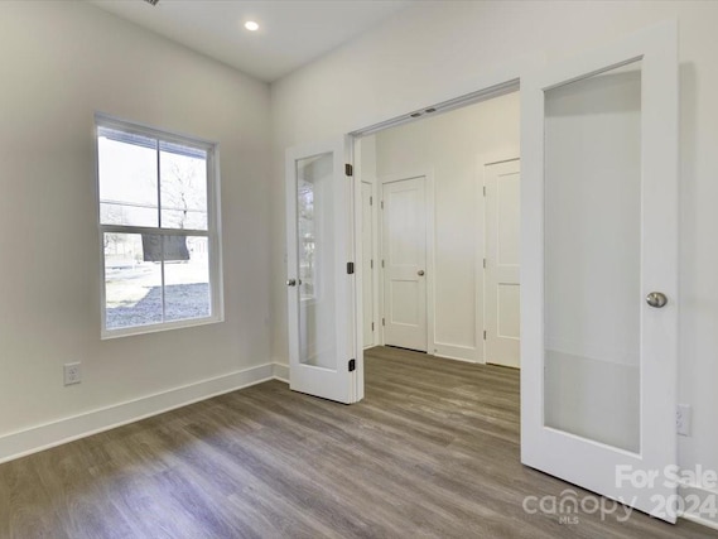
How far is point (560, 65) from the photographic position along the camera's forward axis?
1778 mm

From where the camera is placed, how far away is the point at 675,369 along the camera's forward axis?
1.52 m

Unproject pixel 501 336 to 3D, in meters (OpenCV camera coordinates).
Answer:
(1.49, 0.70, 3.86)

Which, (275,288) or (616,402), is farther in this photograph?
(275,288)

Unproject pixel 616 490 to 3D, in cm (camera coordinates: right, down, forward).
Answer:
(114, 98, 166)

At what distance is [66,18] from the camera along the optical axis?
2.21 metres

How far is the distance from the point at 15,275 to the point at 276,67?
2498 mm

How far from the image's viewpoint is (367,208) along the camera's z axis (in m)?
4.76

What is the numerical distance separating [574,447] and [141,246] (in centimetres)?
300

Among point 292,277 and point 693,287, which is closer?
point 693,287

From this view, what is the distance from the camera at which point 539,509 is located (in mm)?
1621

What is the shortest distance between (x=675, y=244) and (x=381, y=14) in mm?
2245

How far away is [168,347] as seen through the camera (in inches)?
108

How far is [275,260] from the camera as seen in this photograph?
11.3ft

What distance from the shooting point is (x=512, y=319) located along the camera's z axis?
3.81 m

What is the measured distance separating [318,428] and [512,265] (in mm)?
2573

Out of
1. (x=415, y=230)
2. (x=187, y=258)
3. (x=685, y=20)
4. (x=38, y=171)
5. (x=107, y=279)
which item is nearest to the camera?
(x=685, y=20)

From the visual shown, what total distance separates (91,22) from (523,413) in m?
3.60

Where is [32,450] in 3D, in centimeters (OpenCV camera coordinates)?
(-194, 107, 205)

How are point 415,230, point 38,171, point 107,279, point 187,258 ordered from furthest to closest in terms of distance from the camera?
point 415,230
point 187,258
point 107,279
point 38,171

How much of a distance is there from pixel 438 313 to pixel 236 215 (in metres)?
2.56

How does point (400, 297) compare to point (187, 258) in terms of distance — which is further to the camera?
point (400, 297)

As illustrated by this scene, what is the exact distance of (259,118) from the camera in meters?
3.33
